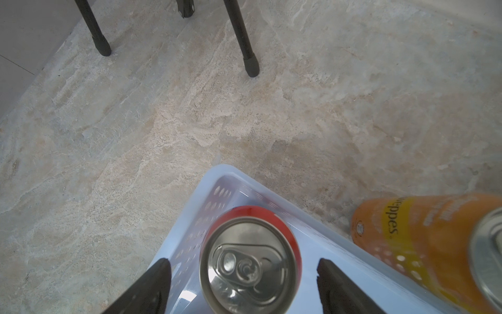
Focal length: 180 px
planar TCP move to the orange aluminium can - 0.110 m to the right, then 0.009 m up
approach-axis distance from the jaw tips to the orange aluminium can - 0.012 m
